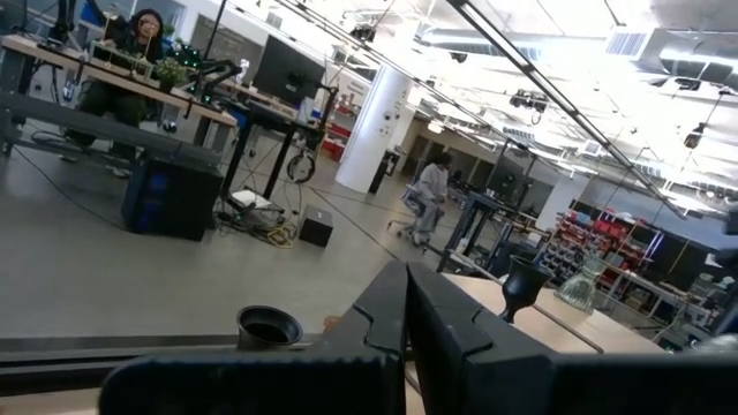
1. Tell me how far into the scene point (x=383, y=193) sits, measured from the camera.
594 centimeters
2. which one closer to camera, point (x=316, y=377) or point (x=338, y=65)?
point (x=316, y=377)
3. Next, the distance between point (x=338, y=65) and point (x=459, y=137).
204 centimeters
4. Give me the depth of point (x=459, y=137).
540 centimeters
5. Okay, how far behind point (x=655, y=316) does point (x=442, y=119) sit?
144 centimeters
